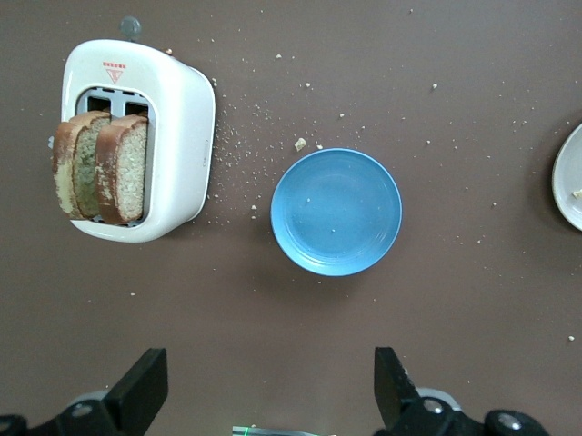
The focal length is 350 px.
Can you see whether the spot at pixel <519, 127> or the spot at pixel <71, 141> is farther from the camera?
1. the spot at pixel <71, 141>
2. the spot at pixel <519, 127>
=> 2. the spot at pixel <519, 127>
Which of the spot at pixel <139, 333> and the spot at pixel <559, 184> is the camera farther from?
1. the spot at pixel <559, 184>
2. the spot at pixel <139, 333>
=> 2. the spot at pixel <139, 333>
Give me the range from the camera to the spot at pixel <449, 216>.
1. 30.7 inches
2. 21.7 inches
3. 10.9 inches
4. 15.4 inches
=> 2. 21.7 inches
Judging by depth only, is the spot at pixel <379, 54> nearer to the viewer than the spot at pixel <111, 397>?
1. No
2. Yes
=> 1. No
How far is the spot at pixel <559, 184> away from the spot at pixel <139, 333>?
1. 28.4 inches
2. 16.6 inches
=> 1. 28.4 inches
